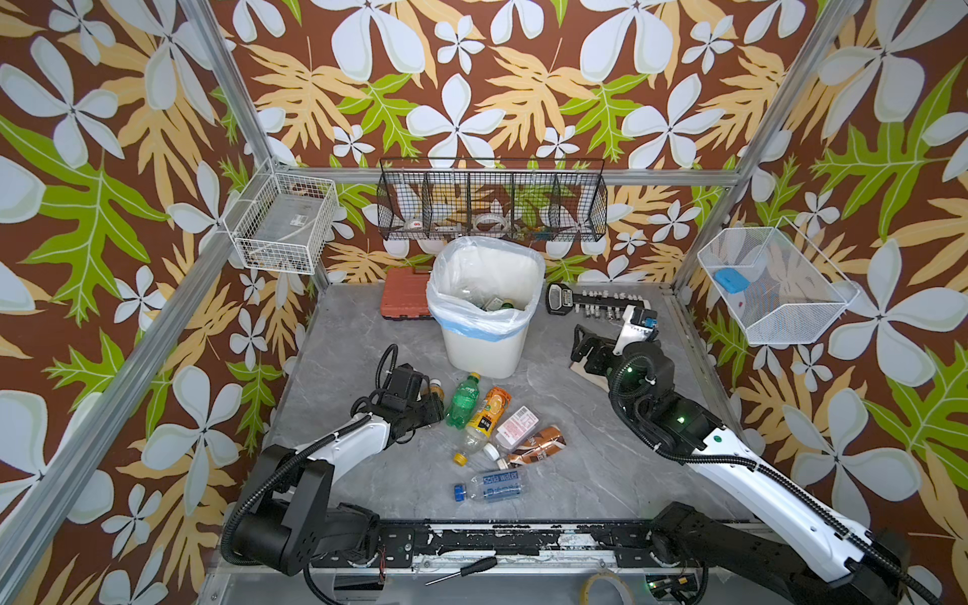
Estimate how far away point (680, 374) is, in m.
1.024
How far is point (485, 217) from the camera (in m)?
0.995
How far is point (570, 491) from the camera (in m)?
0.829
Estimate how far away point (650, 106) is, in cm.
82.4
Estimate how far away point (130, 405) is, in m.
0.532
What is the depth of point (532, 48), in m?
0.737
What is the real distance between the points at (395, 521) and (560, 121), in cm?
97.0
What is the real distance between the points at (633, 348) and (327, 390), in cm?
78.6
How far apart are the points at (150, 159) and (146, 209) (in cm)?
8.6
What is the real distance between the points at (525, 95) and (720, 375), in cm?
91.8
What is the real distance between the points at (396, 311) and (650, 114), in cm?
82.1
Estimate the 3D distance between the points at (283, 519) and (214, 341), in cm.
47.8
